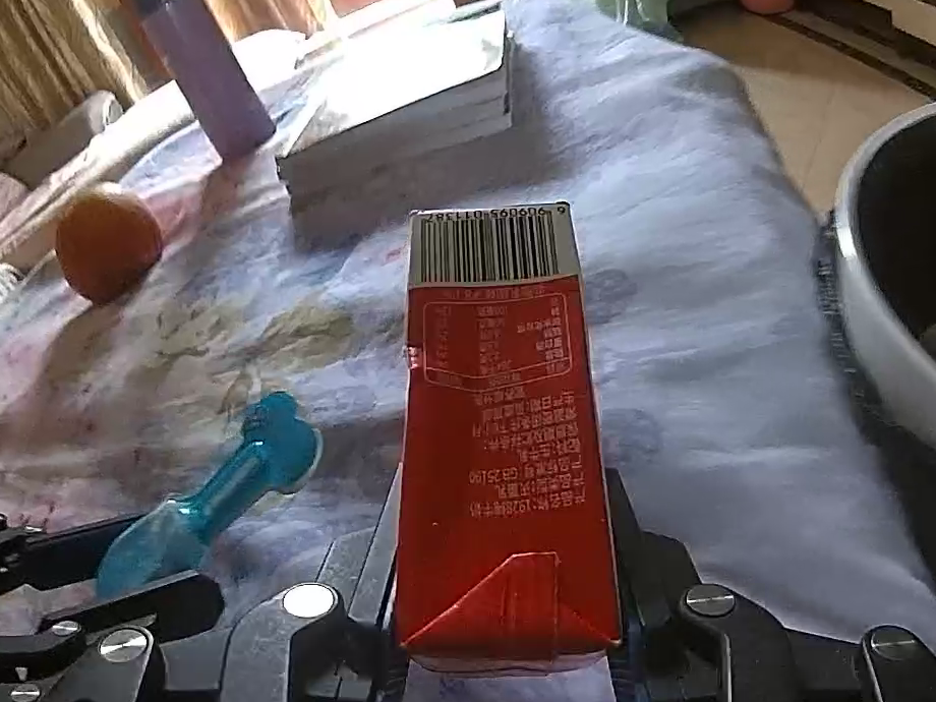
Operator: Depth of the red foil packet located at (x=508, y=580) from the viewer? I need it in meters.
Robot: In camera coordinates, the red foil packet located at (x=508, y=580) has a depth of 0.080m.
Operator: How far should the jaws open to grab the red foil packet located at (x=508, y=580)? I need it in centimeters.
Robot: Edge to edge, the red foil packet located at (x=508, y=580) spans 3.0cm.
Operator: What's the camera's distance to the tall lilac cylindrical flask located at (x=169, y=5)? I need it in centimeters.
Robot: Measured from the camera, the tall lilac cylindrical flask located at (x=169, y=5) is 44.2cm away.
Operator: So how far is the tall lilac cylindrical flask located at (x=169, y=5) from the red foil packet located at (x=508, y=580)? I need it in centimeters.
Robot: The real-world distance between the tall lilac cylindrical flask located at (x=169, y=5) and the red foil packet located at (x=508, y=580) is approximately 55.7cm.
